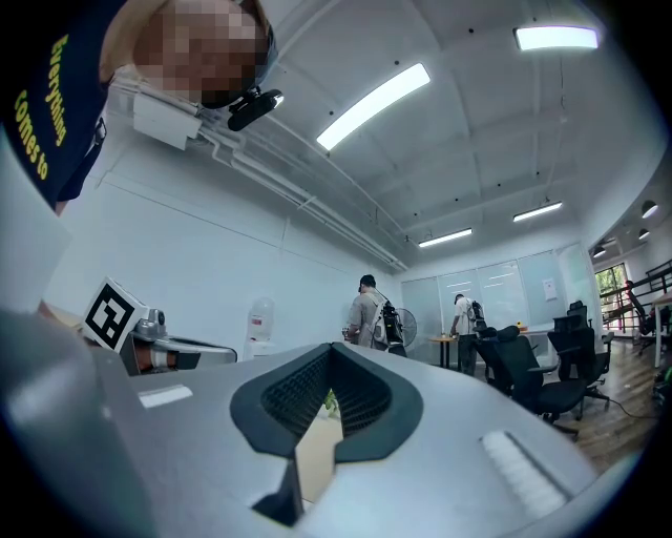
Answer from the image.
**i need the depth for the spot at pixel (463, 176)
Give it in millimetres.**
approximately 2354 mm

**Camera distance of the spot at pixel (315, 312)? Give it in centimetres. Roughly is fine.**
approximately 246 cm

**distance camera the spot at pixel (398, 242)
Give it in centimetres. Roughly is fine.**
approximately 448 cm

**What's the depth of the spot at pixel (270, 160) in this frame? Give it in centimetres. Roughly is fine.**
approximately 216 cm

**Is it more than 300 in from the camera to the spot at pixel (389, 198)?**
no

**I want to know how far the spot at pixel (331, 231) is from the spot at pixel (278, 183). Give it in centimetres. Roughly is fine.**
approximately 149 cm

